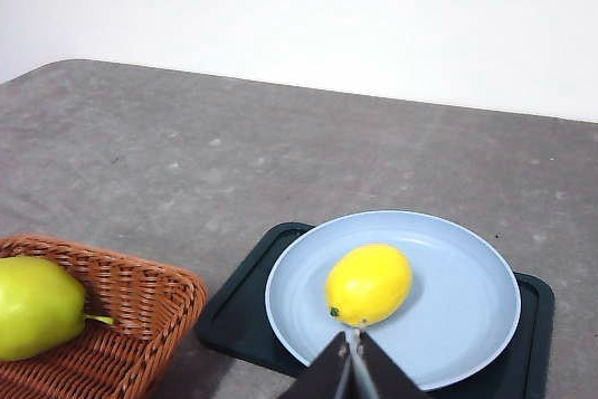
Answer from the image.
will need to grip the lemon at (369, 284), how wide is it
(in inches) 2.8
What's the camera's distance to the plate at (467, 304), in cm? 40.3
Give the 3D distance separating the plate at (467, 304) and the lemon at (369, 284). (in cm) 9.2
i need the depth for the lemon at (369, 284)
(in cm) 36.3
